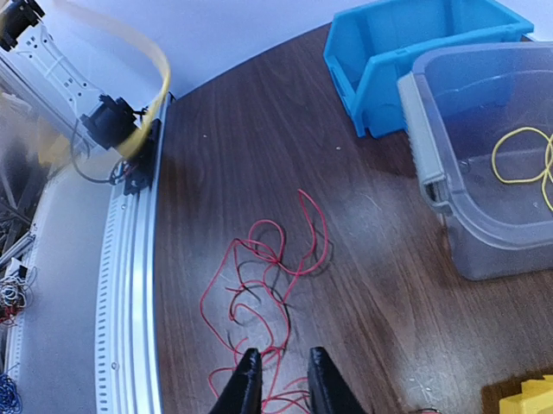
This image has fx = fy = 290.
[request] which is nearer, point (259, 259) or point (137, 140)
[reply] Going with point (259, 259).
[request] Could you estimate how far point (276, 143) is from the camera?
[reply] Around 40.2cm.
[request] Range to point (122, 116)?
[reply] Looks like 44.4cm.
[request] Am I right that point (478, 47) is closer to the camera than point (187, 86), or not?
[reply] yes
